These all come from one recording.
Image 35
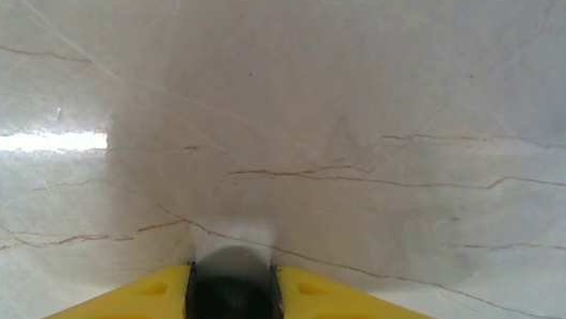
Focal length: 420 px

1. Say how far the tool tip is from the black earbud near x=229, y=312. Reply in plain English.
The gap from the gripper tips to the black earbud near x=229, y=312 is around 6 mm.
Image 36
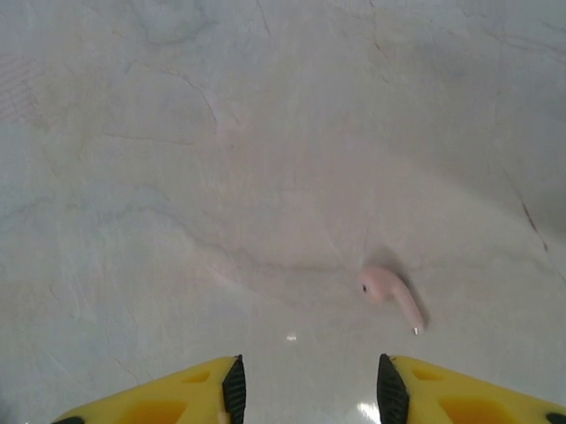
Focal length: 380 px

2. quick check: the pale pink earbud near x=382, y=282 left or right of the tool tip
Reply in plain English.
Compared with the jaws, the pale pink earbud near x=382, y=282 is off to the right.
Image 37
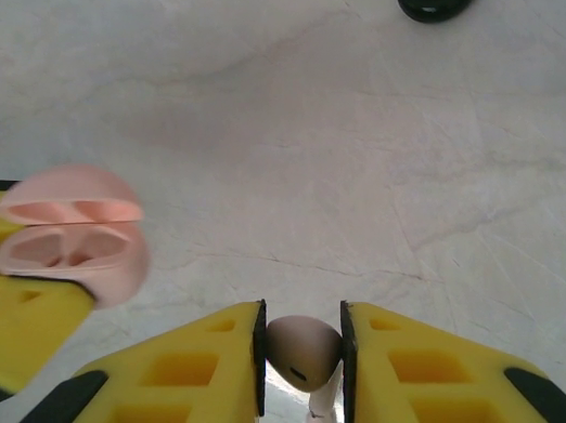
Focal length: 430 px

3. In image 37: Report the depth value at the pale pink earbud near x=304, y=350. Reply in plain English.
The pale pink earbud near x=304, y=350 has a depth from the camera of 86 mm.
